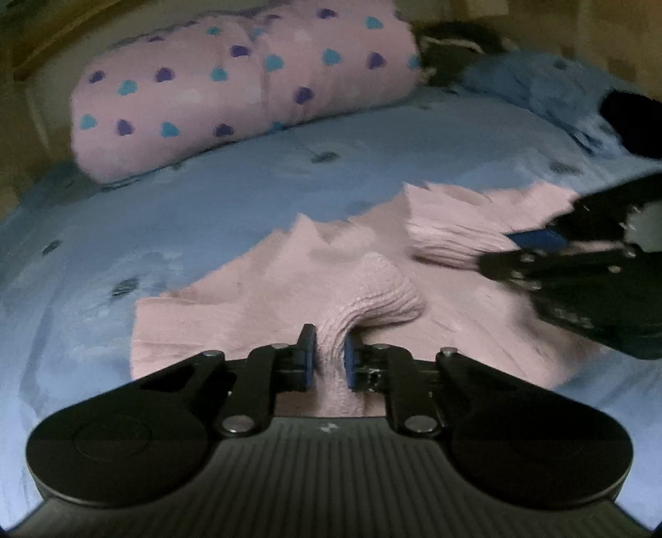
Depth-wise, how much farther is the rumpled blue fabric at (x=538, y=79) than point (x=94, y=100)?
about 9.8 centimetres
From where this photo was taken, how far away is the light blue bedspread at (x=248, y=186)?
about 44.5 centimetres
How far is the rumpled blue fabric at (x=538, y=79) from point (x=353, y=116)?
about 51.1 centimetres
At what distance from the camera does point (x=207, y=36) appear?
about 51.6 centimetres
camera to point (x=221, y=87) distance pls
about 53.8 centimetres
